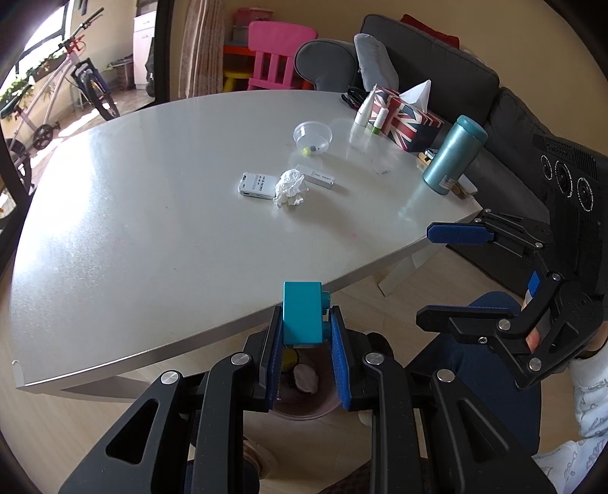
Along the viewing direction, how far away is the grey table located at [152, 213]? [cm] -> 23.4 cm
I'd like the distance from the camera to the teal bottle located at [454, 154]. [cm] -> 32.5 cm
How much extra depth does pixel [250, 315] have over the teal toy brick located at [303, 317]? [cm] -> 9.4 cm
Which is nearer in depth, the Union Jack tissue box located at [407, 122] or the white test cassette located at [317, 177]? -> The white test cassette
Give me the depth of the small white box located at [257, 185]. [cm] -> 28.0 cm
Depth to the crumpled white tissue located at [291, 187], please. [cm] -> 26.3 cm
